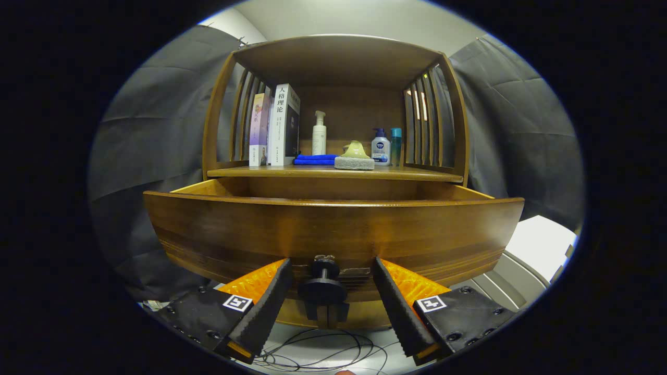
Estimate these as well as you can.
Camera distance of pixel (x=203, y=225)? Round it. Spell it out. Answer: Fourteen centimetres.
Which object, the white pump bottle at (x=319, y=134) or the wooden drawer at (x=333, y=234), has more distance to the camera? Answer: The white pump bottle.
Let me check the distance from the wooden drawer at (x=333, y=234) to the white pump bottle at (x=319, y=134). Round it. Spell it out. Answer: Forty-four centimetres.
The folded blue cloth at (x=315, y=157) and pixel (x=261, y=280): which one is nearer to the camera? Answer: Pixel (x=261, y=280).
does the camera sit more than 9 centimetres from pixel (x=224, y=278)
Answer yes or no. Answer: Yes.
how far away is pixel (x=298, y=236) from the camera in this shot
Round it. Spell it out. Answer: Fourteen centimetres.
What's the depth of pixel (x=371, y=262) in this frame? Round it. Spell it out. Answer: Fifteen centimetres.
